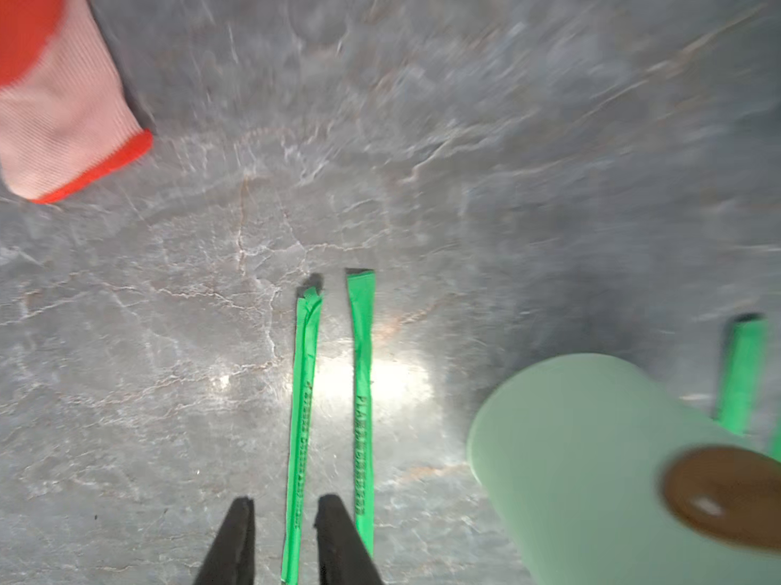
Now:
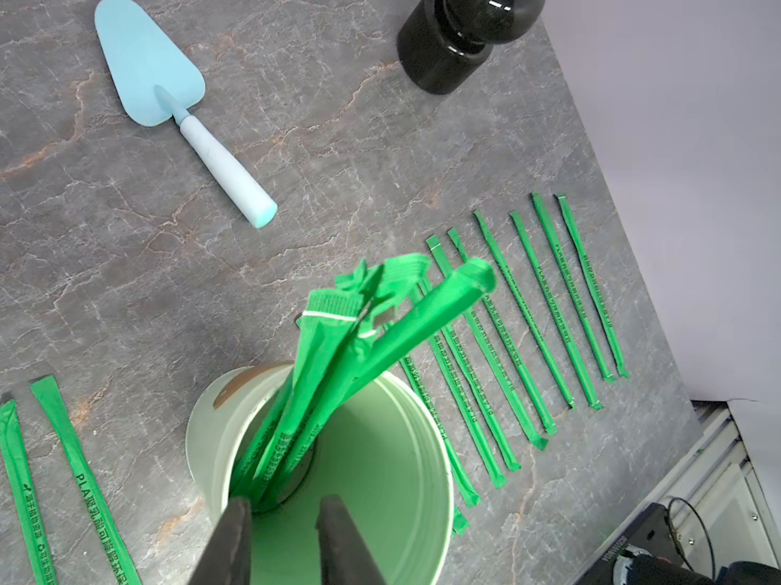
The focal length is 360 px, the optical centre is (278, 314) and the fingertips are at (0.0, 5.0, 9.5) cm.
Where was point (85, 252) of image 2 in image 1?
[495, 89]
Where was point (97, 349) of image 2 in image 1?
[439, 258]
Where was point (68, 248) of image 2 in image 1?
[474, 72]
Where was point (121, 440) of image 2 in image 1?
[414, 376]
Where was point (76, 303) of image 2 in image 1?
[443, 179]
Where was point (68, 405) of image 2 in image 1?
[375, 315]
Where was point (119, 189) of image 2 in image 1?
out of view
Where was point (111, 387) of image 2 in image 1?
[432, 314]
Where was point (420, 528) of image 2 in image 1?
out of view
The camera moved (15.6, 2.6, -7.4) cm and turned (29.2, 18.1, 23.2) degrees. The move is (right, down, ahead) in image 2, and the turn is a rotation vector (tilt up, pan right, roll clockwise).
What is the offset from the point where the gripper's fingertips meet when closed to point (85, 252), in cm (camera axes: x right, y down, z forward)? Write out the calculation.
In image 1: (495, 89)
Lens distortion: small
Corrected for the turn = (495, 89) rotated by (-29.2, -18.1, -23.2) degrees = (294, 274)
Disparity in x = 294 − 85 = 209 px
Pixels from centre = 294 − 278 = 16 px
Depth = (focal length × move right − pixels from centre × move ahead) / disparity = (360 × 15.6 − 16 × (-7.4)) / 209 = (5616 − (-118.4)) / 209 = 5734.4 / 209 = 27.4 cm
Right of the camera ≈ -14.7 cm
Down from the camera ≈ -4.4 cm
Offset = (right, down, depth) − fingertips = (-14.7, -4.4, 27.4) − (0.0, 5.0, 9.5) = (-14.7, -9.4, 17.9) cm
Is that point where the fingertips would close? no
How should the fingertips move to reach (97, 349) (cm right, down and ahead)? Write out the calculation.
In image 1: (439, 258)
Lens distortion: small
Corrected for the turn = (439, 258) rotated by (-29.2, -18.1, -23.2) degrees = (322, 406)
Disparity in x = 322 − 97 = 225 px
Pixels from centre = 322 − 278 = 44 px
Depth = (focal length × move right − pixels from centre × move ahead) / disparity = (360 × 15.6 − 44 × (-7.4)) / 225 = (5616 − (-325.6)) / 225 = 5941.6 / 225 = 26.4 cm
Right of the camera ≈ -13.3 cm
Down from the camera ≈ 2.4 cm
Offset = (right, down, depth) − fingertips = (-13.3, 2.4, 26.4) − (0.0, 5.0, 9.5) = (-13.3, -2.6, 16.9) cm
Is that point where the fingertips would close? no
